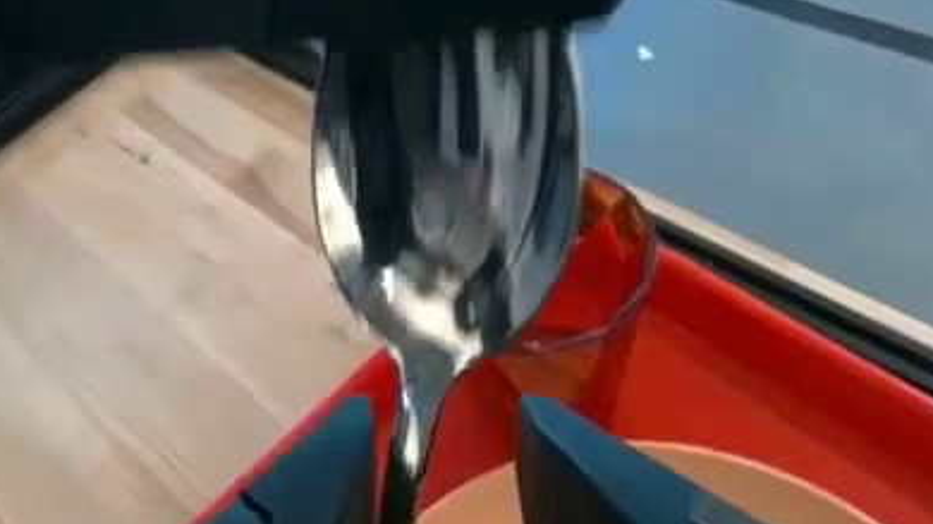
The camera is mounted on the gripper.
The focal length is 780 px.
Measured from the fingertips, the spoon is 1.5 inches away.
